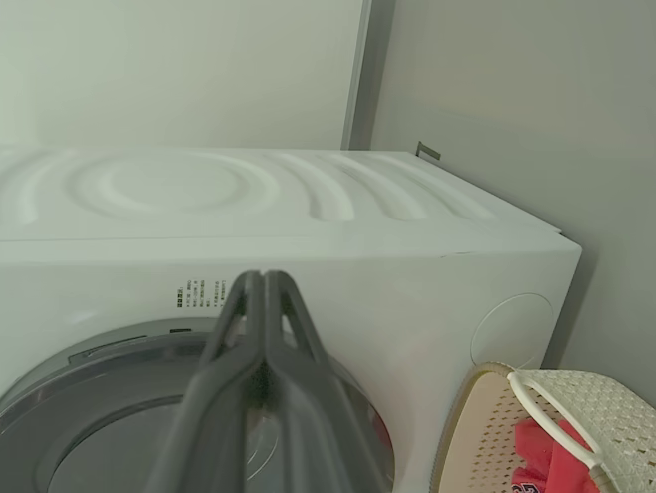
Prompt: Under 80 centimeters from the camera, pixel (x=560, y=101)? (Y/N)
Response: Y.

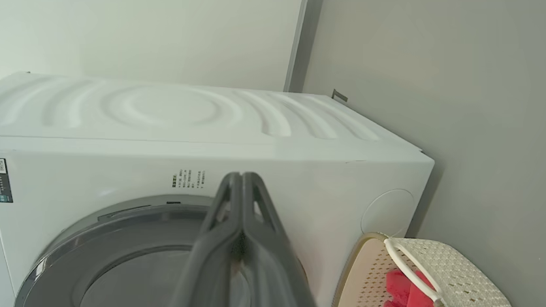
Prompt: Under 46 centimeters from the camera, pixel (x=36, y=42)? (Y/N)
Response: N.

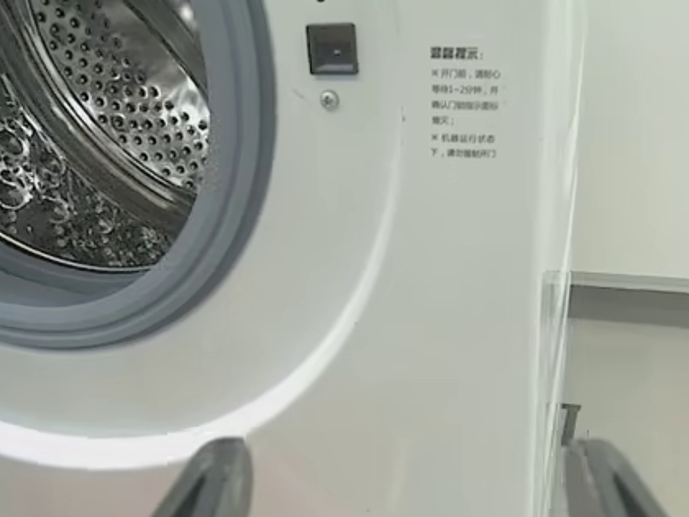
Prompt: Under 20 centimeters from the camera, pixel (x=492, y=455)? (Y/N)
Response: N.

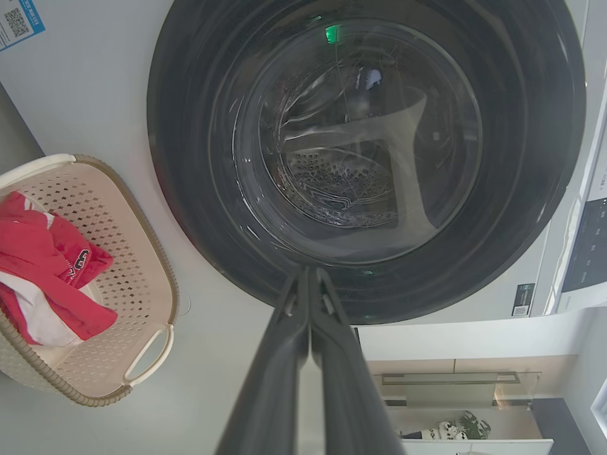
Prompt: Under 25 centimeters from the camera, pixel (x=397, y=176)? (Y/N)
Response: N.

